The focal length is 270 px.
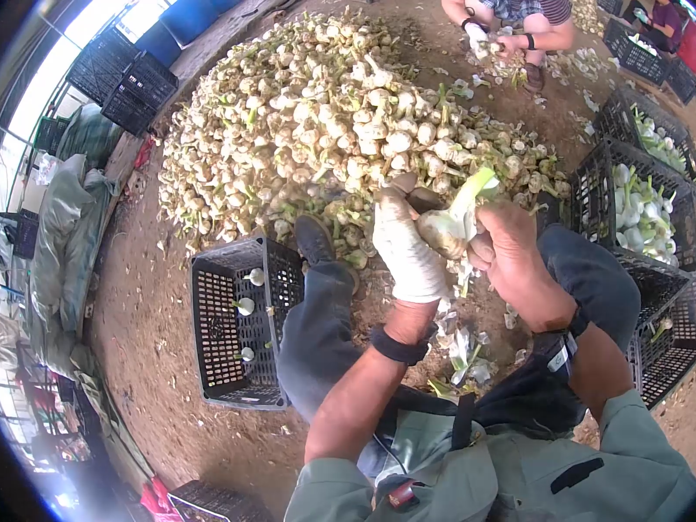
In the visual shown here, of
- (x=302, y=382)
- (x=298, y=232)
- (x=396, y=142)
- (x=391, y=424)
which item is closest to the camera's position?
(x=302, y=382)

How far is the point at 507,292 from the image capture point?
24.7 cm

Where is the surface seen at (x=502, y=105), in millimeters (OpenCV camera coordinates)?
(572, -585, 753)

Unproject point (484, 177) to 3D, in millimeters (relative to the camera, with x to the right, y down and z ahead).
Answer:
(133, -82, 228)

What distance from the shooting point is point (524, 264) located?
0.214m

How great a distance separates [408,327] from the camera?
10.58 inches

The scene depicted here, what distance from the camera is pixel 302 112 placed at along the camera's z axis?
0.733 meters

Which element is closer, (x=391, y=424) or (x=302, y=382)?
(x=302, y=382)

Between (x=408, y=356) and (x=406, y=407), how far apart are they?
0.619 ft

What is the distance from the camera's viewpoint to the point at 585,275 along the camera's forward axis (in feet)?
1.013

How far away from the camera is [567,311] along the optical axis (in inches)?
8.17

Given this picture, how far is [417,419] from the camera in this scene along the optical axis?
1.287 ft

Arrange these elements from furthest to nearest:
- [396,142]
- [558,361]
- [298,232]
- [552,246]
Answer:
[298,232] > [396,142] > [552,246] > [558,361]

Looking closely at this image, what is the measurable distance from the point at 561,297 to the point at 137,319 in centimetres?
170.7

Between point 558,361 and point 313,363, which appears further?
point 313,363

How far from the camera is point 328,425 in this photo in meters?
0.274

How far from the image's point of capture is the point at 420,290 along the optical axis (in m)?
0.253

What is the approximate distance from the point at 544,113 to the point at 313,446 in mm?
1203

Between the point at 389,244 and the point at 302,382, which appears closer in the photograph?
the point at 389,244

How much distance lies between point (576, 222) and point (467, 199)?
0.656 meters

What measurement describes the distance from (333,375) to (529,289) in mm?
256

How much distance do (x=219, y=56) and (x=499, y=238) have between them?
2.167m

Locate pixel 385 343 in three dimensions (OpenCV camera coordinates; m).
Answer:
(0.039, 0.089, 0.277)
